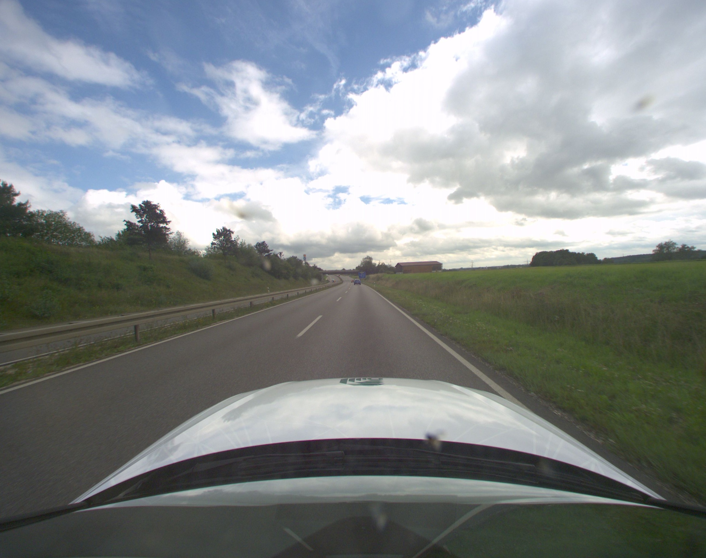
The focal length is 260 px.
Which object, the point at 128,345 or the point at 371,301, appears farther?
the point at 371,301

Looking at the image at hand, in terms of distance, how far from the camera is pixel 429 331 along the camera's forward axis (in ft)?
24.7

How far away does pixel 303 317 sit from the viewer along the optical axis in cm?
1103

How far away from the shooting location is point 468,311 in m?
12.8

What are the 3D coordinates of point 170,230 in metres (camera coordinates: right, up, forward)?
(-24.73, 6.14, 34.76)

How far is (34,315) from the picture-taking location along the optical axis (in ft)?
52.1

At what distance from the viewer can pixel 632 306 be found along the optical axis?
6.82 meters

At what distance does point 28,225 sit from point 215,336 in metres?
38.2

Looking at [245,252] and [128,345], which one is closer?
[128,345]

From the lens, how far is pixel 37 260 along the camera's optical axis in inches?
809

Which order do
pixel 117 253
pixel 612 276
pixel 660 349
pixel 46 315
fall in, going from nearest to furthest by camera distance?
1. pixel 660 349
2. pixel 612 276
3. pixel 46 315
4. pixel 117 253

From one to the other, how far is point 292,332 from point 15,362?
593cm

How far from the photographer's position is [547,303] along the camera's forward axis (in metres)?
8.78

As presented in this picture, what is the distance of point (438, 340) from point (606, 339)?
382 centimetres

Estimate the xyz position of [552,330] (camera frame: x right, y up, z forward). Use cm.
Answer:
(563, -152, 765)

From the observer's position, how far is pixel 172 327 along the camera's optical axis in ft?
32.2

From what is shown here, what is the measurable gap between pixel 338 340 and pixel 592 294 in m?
8.27

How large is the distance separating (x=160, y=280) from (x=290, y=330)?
96.8 feet

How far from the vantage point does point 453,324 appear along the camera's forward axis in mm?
8030

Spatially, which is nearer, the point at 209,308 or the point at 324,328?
the point at 324,328

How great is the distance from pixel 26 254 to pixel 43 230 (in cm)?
1685

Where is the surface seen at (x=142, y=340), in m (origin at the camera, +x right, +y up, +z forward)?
(-6.13, -1.77, 7.50)

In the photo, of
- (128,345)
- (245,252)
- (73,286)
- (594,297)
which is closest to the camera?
(128,345)
